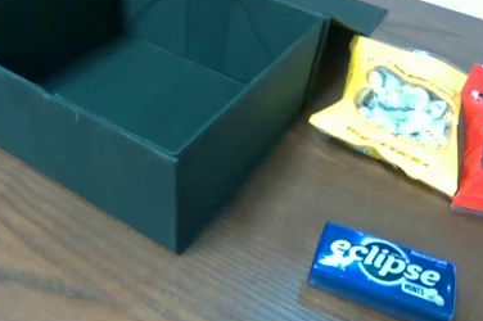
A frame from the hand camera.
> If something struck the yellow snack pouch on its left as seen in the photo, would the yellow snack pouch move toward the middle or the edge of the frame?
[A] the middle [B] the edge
B
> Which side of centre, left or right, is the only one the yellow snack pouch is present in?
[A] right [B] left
A
